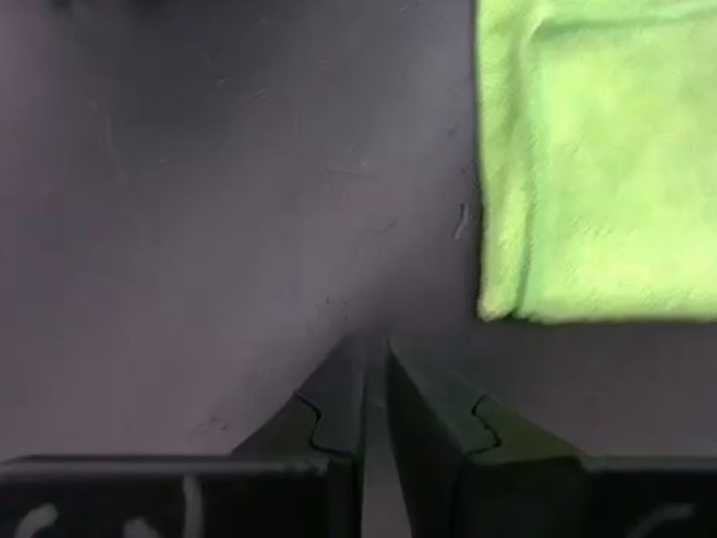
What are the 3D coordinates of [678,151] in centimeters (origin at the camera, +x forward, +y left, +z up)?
(19.7, -12.6, 4.6)

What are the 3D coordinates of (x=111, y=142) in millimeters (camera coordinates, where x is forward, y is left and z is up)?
(202, 106, 54)

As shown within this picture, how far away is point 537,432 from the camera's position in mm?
65

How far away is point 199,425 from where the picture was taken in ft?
0.60

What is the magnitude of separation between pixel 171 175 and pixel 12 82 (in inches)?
3.44

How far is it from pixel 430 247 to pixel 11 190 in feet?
0.59

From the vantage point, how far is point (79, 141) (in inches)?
7.94

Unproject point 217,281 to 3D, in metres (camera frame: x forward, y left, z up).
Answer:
(0.193, 0.057, -0.005)

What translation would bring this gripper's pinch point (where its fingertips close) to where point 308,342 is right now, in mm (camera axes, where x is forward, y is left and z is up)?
(79, 24, -9)

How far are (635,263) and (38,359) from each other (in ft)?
0.78

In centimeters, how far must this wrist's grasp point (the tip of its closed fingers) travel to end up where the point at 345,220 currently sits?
9.6

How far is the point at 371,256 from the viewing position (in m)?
0.19

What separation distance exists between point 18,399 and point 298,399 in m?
0.17

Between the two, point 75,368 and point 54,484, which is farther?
point 75,368

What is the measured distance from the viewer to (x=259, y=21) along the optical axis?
0.688 feet

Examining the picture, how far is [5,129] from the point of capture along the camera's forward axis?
20.3cm

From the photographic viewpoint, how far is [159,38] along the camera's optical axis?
0.21 metres

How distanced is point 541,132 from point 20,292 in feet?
0.73

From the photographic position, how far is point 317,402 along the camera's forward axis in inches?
2.81

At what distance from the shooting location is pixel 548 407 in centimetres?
18.6

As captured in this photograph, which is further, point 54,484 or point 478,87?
point 478,87

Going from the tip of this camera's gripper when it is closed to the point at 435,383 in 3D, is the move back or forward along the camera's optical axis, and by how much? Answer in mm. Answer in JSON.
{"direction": "back", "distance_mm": 28}

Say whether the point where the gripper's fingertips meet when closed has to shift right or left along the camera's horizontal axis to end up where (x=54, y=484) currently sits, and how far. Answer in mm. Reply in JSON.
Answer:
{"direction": "left", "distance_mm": 26}

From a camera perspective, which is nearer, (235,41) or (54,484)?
(54,484)

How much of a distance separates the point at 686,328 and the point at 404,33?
164 millimetres
